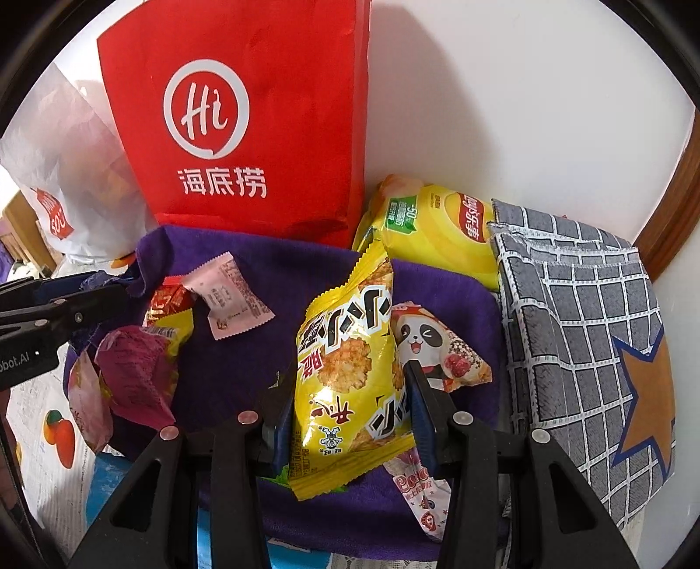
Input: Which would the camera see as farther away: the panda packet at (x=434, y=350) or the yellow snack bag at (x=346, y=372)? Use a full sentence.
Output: Of the panda packet at (x=434, y=350) and the yellow snack bag at (x=346, y=372), the one with the larger depth is the panda packet.
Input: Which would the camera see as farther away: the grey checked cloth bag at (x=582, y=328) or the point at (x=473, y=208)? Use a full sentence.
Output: Of the grey checked cloth bag at (x=582, y=328) and the point at (x=473, y=208), the one with the larger depth is the point at (x=473, y=208).
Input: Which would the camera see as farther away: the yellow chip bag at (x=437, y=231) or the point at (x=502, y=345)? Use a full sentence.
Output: Of the yellow chip bag at (x=437, y=231) and the point at (x=502, y=345), the one with the larger depth is the yellow chip bag at (x=437, y=231).
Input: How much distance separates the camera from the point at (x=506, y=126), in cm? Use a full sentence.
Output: The point at (x=506, y=126) is at a depth of 20.7 cm.
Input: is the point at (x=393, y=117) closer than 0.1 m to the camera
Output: no
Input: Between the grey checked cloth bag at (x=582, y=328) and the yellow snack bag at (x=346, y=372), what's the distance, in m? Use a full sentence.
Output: The grey checked cloth bag at (x=582, y=328) and the yellow snack bag at (x=346, y=372) are 0.238 m apart.
